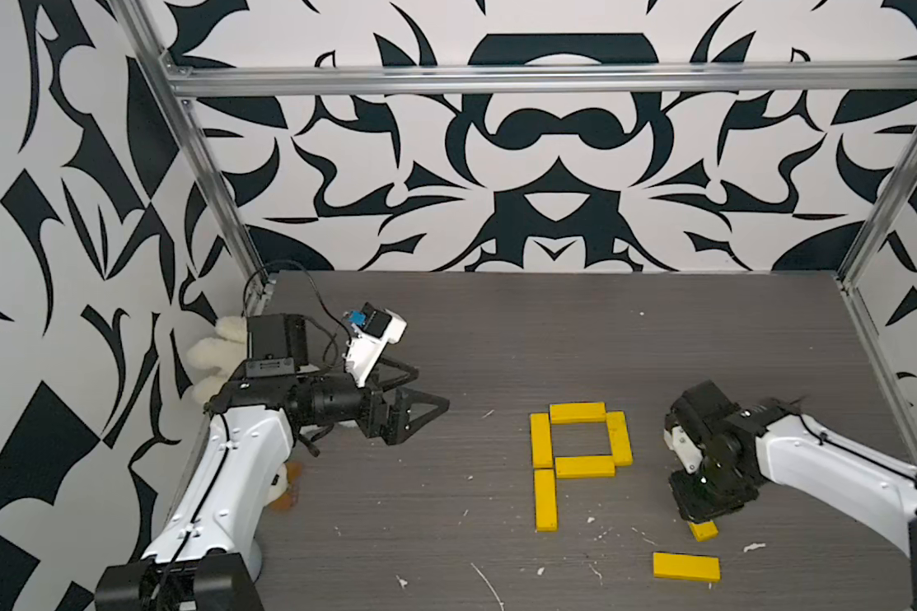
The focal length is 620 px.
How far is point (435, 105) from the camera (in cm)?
99.9
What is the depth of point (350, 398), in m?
0.720
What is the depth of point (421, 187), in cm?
110.6
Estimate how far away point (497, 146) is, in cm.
106.5
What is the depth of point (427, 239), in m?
1.203
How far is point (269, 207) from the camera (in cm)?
114.3
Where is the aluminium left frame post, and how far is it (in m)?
(250, 270), 1.233 m
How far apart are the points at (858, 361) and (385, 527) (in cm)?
87.6
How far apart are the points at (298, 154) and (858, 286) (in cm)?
110.1
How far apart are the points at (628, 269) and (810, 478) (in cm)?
73.5
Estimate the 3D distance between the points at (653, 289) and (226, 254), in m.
0.825
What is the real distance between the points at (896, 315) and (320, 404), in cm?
101.4
